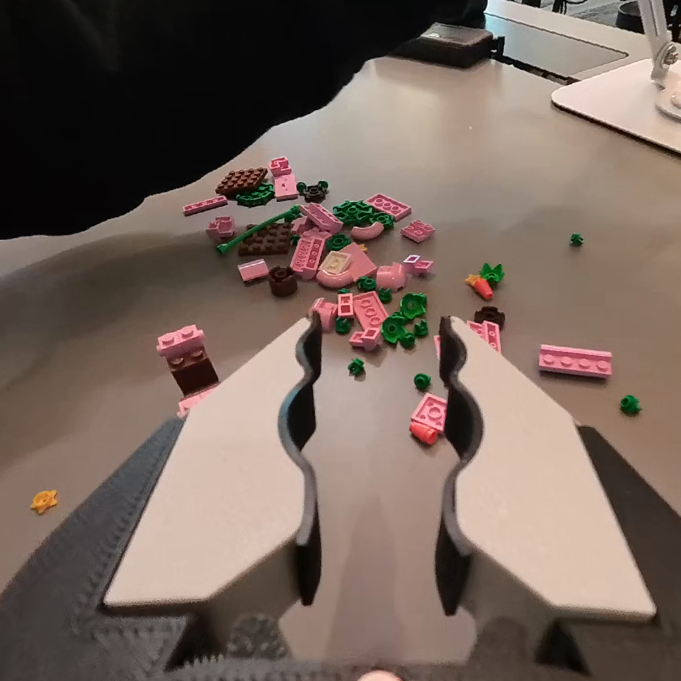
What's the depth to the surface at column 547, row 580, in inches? 2.4 inches
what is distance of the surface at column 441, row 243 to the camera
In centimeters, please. 31.4 centimeters
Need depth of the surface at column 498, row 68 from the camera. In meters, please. 0.523 meters
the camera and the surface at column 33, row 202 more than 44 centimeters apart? nope
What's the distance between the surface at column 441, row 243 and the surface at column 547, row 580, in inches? 10.7 inches
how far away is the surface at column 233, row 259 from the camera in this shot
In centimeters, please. 32.8 centimeters
